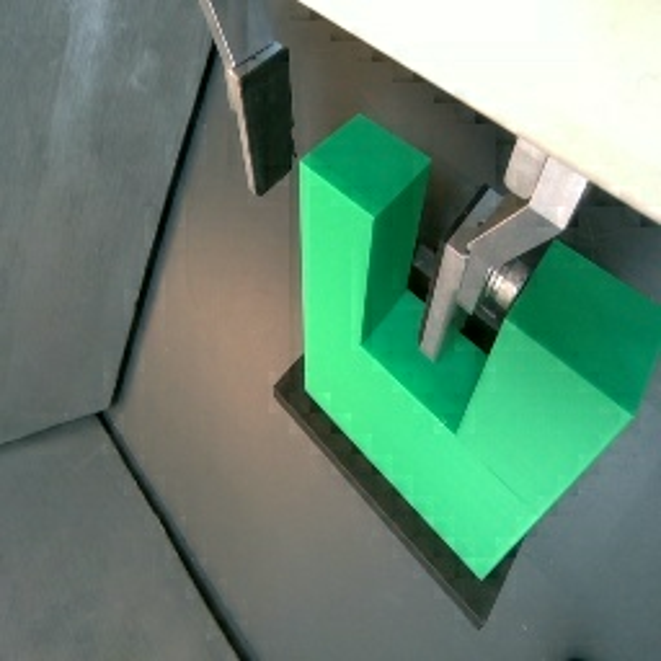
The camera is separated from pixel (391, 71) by 8.2 inches.
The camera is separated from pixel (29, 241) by 11.1 inches.
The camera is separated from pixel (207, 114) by 10.8 inches.
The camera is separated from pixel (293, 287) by 9.5 inches.
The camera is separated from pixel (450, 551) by 6.6 inches.
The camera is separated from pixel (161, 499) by 12.2 inches.
